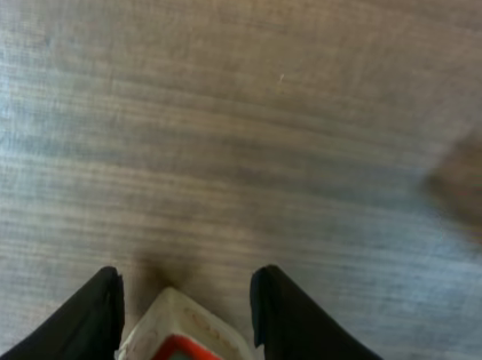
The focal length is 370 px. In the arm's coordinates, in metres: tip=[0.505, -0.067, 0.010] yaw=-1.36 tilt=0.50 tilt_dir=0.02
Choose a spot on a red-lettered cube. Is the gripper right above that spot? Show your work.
Red-lettered cube: pixel (183, 342)
Spot straight below the gripper: (182, 264)
Gap right in the picture: about -0.002 m
Gap up in the picture: about -0.013 m
Picture right, in the arm's axes = (cos(yaw), sin(yaw)) = (cos(-1.36), sin(-1.36)) = (0.209, -0.978)
Picture up, in the arm's axes = (-sin(yaw), cos(yaw)) = (0.978, 0.209)
Move = gap right * picture right + gap up * picture up = -0.002 * (0.209, -0.978) + (-0.013) * (0.978, 0.209) = (-0.013, -0.001) m
Goal = tip + move = (0.505, -0.067) + (-0.013, -0.001) = (0.492, -0.068) m
Length of the move = sqrt((-0.013)^2 + (-0.001)^2) = 0.013 m
Lined up (within 0.02 m)? 0.013 < 0.02, so yes
